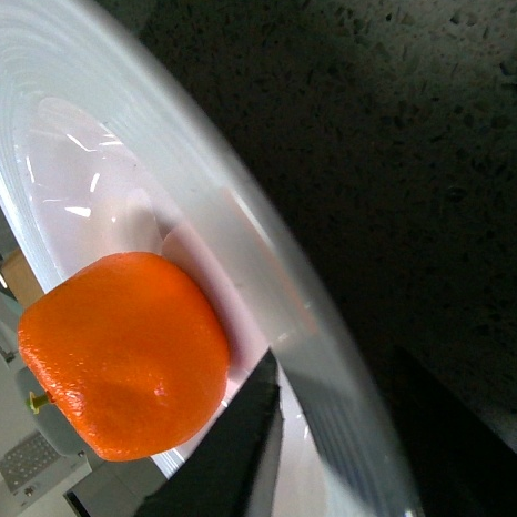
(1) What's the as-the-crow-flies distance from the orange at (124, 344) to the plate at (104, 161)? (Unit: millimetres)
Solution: 63
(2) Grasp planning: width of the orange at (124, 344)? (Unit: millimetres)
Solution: 54
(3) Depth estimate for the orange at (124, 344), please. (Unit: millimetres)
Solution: 130
